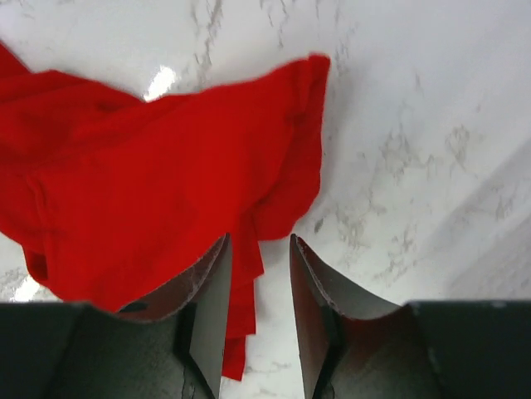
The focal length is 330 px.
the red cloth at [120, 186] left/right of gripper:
Left.
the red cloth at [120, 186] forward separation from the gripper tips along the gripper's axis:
8.0 cm.
